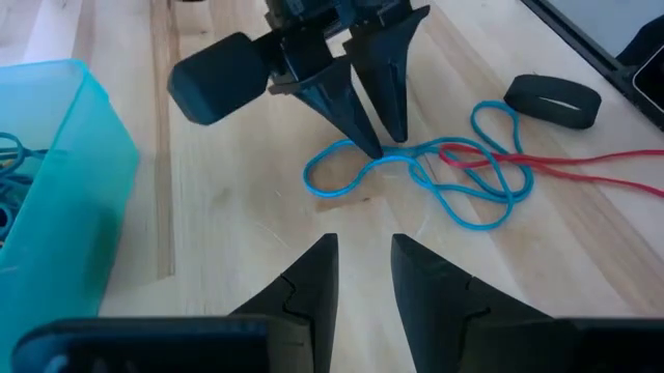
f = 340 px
Homework: in the wrist camera image, how far above or below the gripper axis is the shallow translucent green plastic bin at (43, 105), in centimeters?
up: 3.4 cm
Along the direction of approach, how far does the shallow translucent green plastic bin lie ahead of the tips, in centimeters?
12.0 cm
Lateral offset direction of the shallow translucent green plastic bin relative to the TCP: left or right?
left
